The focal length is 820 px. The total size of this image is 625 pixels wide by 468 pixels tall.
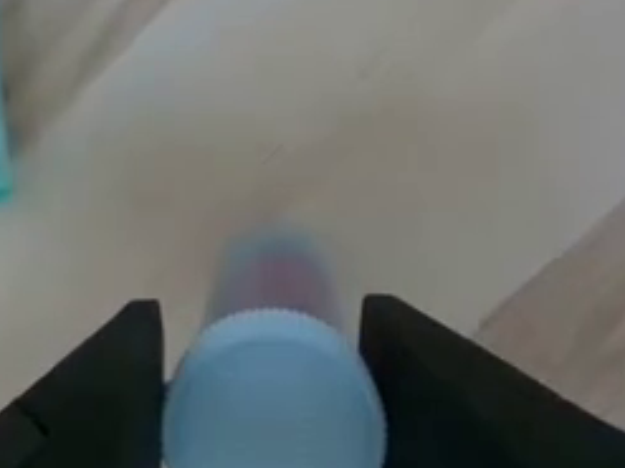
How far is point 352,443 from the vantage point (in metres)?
0.09

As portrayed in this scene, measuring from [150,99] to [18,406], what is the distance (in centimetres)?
9.2

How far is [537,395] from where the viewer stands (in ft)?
0.26

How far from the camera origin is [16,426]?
0.07 metres

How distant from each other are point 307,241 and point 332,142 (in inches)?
0.79

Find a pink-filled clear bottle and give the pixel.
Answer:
(269, 416)

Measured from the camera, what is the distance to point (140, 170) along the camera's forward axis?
6.18 inches

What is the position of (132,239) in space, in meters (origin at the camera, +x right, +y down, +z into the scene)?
(-0.036, 0.001, 0.160)

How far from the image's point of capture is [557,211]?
16.7 centimetres

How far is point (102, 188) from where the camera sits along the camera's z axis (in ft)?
0.52

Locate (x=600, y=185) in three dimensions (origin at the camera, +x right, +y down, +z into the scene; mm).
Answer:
(54, -9, 166)

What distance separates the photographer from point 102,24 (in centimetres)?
15.0

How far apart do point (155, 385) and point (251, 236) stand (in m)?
0.07

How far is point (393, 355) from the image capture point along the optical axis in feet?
0.31

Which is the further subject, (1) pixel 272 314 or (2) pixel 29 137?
(2) pixel 29 137

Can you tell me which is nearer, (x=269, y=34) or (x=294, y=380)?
(x=294, y=380)

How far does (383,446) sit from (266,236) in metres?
0.07

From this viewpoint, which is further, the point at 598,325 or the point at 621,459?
the point at 598,325
